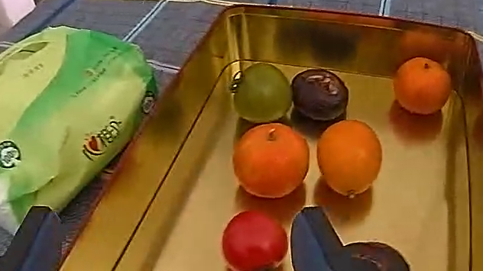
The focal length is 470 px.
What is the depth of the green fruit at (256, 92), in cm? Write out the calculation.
Actual span: about 3.6 cm
Opposite edges: (232, 95), (290, 90)
Span in the image = sqrt((290 - 232)^2 + (95 - 90)^2) = 58 px
Depth = focal length * actual span / span in the image = 470 * 3.6 / 58 = 29.2 cm
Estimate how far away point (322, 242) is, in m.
0.10
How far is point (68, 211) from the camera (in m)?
0.27
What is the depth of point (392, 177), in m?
0.25
